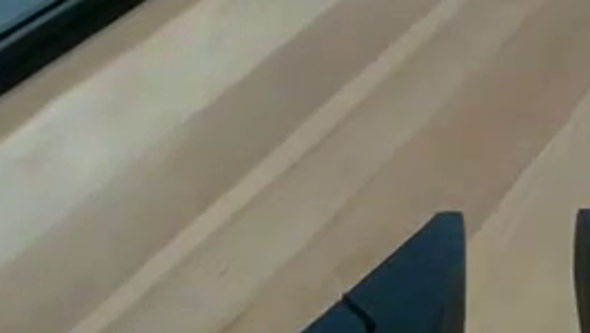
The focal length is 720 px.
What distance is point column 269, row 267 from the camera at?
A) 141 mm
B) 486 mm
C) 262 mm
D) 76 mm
C
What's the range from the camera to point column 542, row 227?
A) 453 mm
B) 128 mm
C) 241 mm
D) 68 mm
C
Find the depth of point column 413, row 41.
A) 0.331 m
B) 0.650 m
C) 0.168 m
A
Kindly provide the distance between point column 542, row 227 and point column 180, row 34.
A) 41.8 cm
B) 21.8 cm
B
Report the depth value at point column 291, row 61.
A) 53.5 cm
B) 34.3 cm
B
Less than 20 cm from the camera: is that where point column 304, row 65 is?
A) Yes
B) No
B
